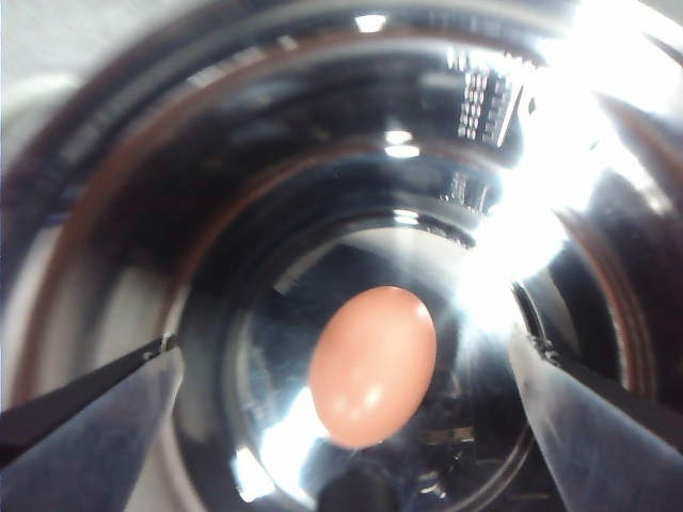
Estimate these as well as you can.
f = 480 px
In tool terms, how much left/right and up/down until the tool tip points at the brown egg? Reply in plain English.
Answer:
Needs 0.7cm right and 1.9cm down to point at the brown egg.
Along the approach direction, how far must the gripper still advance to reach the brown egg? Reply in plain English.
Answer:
1.5cm along the approach axis.
